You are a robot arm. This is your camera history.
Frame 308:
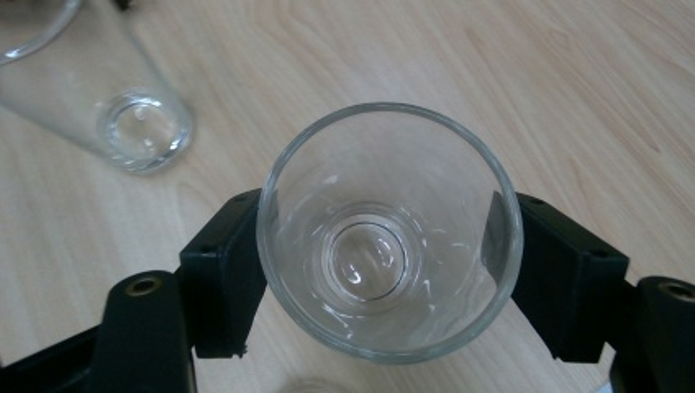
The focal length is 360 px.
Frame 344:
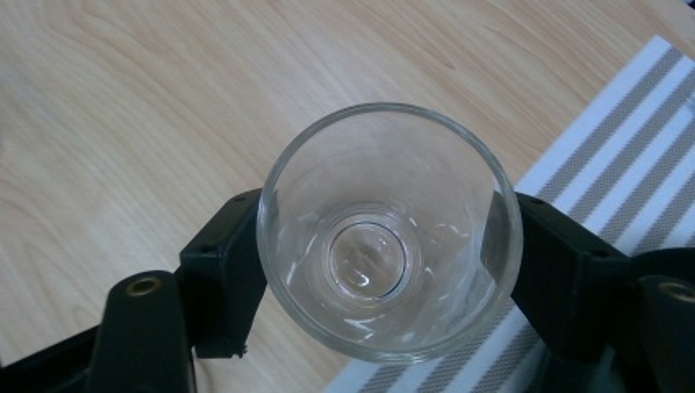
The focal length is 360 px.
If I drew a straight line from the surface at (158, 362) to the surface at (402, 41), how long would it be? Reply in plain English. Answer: Just about 26.4cm.
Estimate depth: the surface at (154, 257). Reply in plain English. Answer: Estimated at 21.2cm.
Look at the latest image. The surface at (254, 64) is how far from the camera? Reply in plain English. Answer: Its depth is about 25.1cm.
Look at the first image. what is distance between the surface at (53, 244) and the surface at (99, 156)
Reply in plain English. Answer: ~5.6cm
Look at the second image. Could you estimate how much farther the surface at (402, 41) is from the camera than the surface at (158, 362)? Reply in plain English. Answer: 21.4cm more distance.
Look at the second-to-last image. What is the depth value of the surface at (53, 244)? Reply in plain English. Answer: 20.3cm from the camera.
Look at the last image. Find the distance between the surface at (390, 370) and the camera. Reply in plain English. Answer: Approximately 20.3cm.
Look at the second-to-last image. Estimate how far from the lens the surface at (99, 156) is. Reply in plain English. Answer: Roughly 21.3cm from the viewpoint.
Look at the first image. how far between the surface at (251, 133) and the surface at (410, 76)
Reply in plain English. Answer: Approximately 11.5cm.
